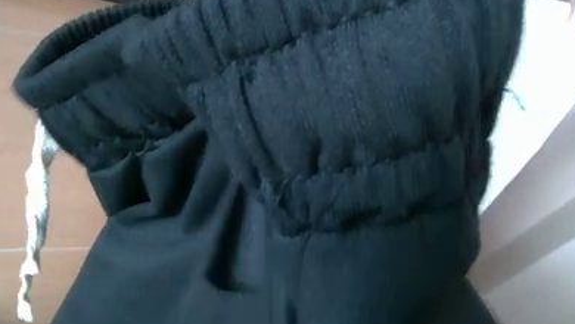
Question: What's the z-distance of the point at x=534, y=186 from the camera? (Unit: inches)
Answer: 31 inches

Question: how far away is the point at x=14, y=198 from the camera in this shot
(Unit: inches)
Answer: 48 inches

Question: Roughly how far is the point at x=14, y=198 from the point at x=553, y=30 in the actual scene? (Unit: inches)
Answer: 49 inches

Question: Answer this for the image: the point at x=553, y=30 closer to the camera than the point at x=543, y=240? Reply YES or NO.
Answer: YES

